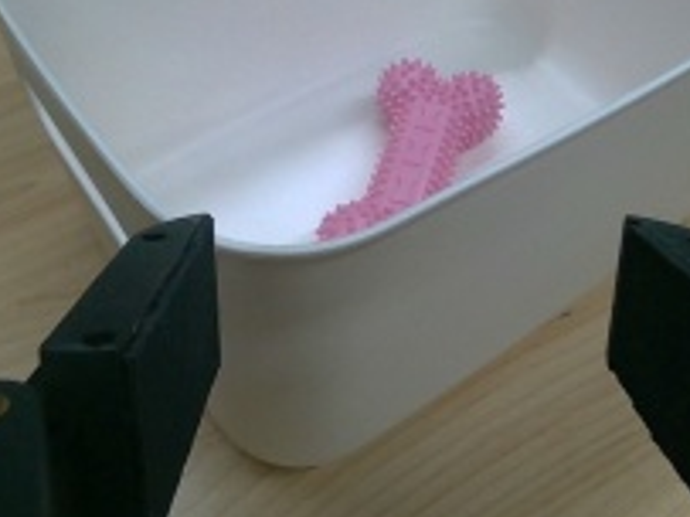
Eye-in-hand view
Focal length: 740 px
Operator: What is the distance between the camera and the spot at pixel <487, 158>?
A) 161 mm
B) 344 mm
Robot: B
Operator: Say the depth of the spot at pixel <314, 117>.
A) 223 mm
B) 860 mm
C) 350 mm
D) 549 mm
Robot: C
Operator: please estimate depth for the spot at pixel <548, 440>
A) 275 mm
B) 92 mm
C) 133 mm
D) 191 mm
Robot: A
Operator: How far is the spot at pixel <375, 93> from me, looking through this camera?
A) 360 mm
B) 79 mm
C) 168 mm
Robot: A
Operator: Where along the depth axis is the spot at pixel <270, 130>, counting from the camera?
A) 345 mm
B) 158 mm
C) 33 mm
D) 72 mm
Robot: A
